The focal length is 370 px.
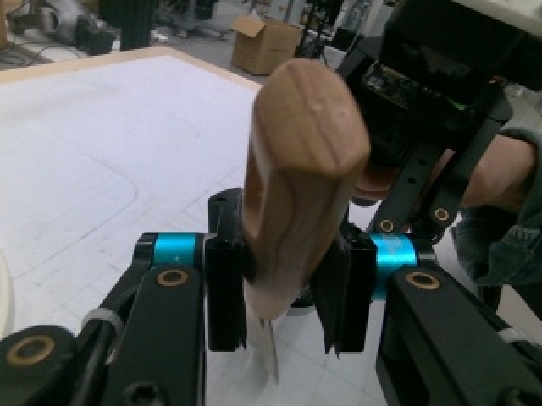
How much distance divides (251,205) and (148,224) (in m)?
0.201

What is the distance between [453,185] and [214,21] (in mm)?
4180

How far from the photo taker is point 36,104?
35.2 cm

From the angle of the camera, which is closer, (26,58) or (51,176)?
(51,176)

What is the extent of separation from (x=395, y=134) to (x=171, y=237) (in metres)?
0.122

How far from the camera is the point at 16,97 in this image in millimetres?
352

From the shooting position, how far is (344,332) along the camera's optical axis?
83mm

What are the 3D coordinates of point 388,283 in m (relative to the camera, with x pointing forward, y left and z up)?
(0.076, -0.024, -0.016)

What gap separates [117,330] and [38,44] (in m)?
2.537

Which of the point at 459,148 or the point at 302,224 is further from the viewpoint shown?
the point at 459,148

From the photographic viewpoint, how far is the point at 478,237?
26.5cm

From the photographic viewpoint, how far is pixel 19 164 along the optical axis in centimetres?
27.3

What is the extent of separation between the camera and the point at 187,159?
35.3cm

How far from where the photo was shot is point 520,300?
344mm

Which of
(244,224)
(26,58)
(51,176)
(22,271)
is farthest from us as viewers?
(26,58)

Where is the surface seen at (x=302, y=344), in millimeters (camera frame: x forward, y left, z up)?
(225, -19, -86)

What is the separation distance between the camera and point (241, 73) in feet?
9.061

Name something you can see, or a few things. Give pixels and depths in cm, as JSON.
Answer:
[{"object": "wooden handle", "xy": [298, 178], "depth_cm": 5.7}]
